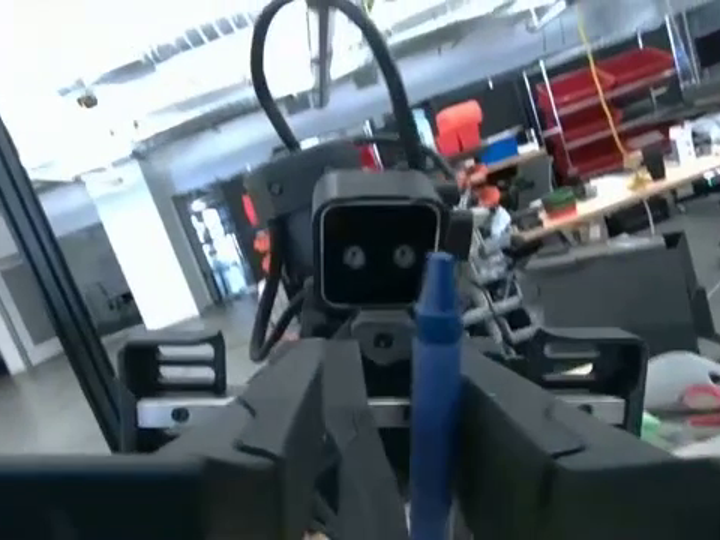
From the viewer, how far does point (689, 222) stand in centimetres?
415.4

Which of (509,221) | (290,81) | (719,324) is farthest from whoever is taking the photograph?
(290,81)

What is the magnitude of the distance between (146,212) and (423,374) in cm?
527.5

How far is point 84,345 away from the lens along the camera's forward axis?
22.94 inches

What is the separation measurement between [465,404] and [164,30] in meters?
4.040

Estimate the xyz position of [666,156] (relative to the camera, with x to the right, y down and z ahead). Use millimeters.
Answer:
(1654, -613, 2720)

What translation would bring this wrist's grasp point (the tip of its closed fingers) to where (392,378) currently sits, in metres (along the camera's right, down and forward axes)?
(0.008, 0.020, 0.065)

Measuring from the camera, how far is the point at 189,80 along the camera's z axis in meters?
4.100

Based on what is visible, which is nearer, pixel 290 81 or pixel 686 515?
pixel 686 515

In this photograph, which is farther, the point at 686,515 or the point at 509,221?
the point at 509,221

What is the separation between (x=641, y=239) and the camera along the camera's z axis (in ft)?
6.545

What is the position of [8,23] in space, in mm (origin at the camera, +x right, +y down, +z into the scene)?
(-2229, -1565, 2902)

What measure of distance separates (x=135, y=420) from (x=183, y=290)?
513.0cm

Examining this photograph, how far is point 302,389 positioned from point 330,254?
0.110 m

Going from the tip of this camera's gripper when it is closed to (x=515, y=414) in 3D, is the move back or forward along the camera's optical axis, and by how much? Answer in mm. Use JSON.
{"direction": "back", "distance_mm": 39}

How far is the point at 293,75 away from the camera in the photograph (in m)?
4.354

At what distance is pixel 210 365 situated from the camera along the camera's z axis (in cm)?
17.5

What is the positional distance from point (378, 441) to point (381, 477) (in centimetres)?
1.2

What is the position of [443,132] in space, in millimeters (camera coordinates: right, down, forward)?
(372, -620, 2219)

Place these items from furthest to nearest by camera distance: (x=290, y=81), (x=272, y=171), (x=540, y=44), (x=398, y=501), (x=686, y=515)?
1. (x=540, y=44)
2. (x=290, y=81)
3. (x=272, y=171)
4. (x=398, y=501)
5. (x=686, y=515)

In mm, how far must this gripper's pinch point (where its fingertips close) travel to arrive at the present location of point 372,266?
81

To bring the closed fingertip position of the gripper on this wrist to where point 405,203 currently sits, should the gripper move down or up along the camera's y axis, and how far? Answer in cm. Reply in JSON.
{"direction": "up", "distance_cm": 4.3}

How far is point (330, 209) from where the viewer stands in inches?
6.94

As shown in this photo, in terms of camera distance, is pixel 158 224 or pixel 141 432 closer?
pixel 141 432

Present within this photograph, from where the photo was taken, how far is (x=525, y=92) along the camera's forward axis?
4.613 metres

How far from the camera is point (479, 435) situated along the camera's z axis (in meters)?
0.080

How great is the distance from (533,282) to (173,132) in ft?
13.147
